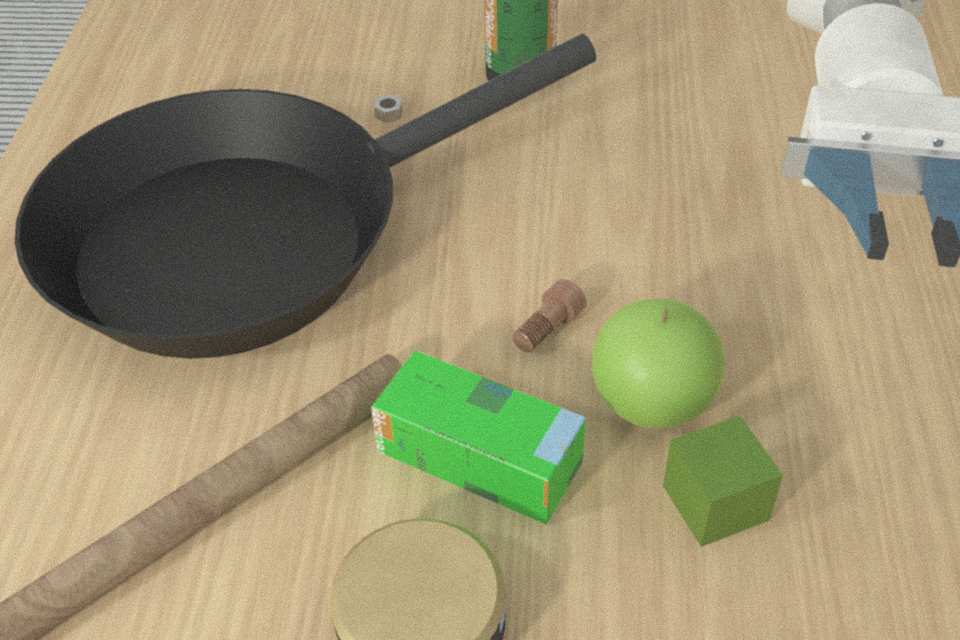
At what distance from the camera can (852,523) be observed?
1.995 ft

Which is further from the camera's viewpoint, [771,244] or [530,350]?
[771,244]

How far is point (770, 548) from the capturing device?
599mm

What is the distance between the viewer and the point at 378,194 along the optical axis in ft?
2.458

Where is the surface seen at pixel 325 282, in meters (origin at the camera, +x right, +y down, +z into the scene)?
(-0.100, -0.024, 0.735)

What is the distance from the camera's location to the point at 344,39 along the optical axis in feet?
3.056

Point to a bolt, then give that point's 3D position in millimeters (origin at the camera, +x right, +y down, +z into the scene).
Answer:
[551,314], at (43, -3, 691)

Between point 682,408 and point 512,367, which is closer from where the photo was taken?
point 682,408

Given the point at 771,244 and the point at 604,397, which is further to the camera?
the point at 771,244

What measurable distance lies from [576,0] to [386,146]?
290 mm

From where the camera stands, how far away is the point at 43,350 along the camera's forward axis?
0.705 meters

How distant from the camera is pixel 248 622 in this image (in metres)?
0.576

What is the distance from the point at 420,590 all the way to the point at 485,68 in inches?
19.02

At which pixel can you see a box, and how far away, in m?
[480, 435], 0.601 m

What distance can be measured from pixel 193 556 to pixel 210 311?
17.6 centimetres

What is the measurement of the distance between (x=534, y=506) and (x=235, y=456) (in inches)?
6.44

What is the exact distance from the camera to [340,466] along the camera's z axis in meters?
0.641

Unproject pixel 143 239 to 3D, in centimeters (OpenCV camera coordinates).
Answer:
(-22.7, -5.4, 76.6)

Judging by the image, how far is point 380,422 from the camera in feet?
2.043
